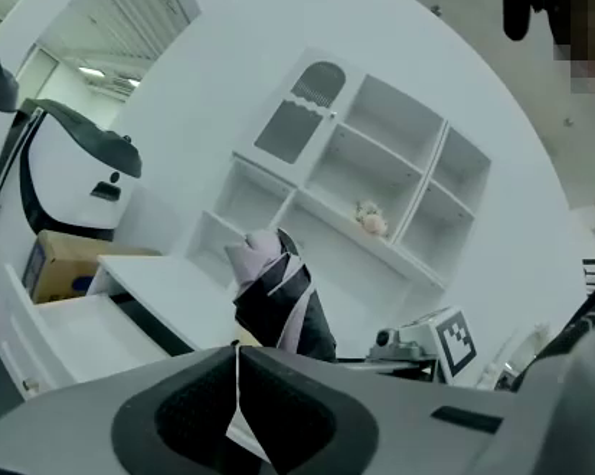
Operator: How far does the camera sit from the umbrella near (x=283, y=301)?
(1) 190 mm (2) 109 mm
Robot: (1)
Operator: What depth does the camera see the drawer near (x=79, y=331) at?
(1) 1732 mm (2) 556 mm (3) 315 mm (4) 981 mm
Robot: (3)
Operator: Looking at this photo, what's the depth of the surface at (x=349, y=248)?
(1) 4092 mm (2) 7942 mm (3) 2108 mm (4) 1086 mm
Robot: (4)
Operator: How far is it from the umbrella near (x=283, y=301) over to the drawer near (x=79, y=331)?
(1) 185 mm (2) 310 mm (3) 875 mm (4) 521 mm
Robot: (4)
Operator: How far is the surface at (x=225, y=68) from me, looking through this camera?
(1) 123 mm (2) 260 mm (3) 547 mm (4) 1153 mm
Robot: (4)
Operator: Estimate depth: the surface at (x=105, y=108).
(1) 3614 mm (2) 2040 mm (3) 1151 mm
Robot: (1)
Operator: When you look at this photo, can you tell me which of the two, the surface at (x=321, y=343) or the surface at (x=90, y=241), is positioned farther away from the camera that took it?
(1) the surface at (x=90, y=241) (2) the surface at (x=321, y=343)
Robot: (1)
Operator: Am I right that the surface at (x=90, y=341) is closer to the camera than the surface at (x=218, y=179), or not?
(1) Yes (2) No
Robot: (1)
